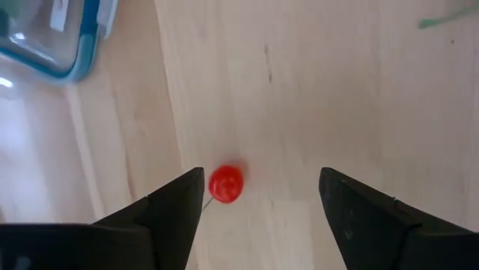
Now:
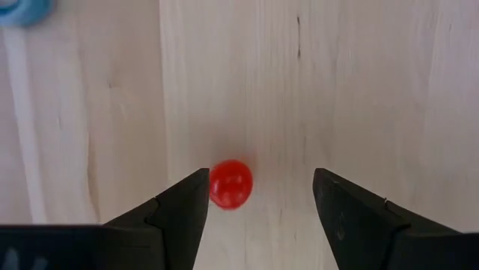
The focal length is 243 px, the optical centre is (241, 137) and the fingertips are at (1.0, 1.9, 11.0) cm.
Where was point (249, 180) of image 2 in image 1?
[239, 180]
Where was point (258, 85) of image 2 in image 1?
[243, 106]
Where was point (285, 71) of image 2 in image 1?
[261, 93]
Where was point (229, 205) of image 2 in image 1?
[226, 199]
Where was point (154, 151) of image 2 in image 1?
[171, 160]
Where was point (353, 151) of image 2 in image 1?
[323, 151]
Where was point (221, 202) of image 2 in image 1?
[220, 197]
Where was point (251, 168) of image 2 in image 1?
[244, 170]
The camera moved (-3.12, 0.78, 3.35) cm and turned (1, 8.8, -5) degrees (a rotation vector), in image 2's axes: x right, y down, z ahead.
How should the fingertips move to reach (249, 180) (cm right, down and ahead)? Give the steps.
Same point in image 1: (239, 180)
Lens distortion: small
Corrected for the turn = (239, 180) rotated by (-1, -8.8, 5) degrees = (197, 183)
Parallax in x = 197 - 249 = -52 px
Pixels from centre = 197 - 241 = -44 px
Depth = (focal length × move right - pixels from centre × move ahead) / parallax = (243 × (-3.12) - (-44) × 3.35) / (-52) = (-758.16 - (-147.4)) / (-52) = -610.76 / (-52) = 11.7 cm
Right of the camera = (x - centre x) × depth / focal length = (249 - 241) × 11.7 / 243 = 0.4 cm
Down from the camera = (y - centre y) × depth / focal length = (180 - 137) × 11.7 / 243 = 2.1 cm
Offset = (right, down, depth) - fingertips = (0.4, 2.1, 11.7) - (1.0, 1.9, 11.0) = (-0.6, 0.2, 0.7) cm
Between the fingers? maybe
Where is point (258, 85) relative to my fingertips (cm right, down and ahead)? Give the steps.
Same point in image 1: (243, 106)
Lens distortion: small
Corrected for the turn = (243, 106) rotated by (-1, -8.8, 5) degrees = (208, 109)
Parallax in x = 208 - 258 = -50 px
Pixels from centre = 208 - 241 = -33 px
Depth = (focal length × move right - pixels from centre × move ahead) / parallax = (243 × (-3.12) - (-33) × 3.35) / (-50) = (-758.16 - (-110.55)) / (-50) = -647.61 / (-50) = 13.0 cm
Right of the camera = (x - centre x) × depth / focal length = (258 - 241) × 13.0 / 243 = 0.9 cm
Down from the camera = (y - centre y) × depth / focal length = (85 - 137) × 13.0 / 243 = -2.8 cm
Offset = (right, down, depth) - fingertips = (0.9, -2.8, 13.0) - (1.0, 1.9, 11.0) = (-0.1, -4.7, 2.0) cm
Between the fingers? no
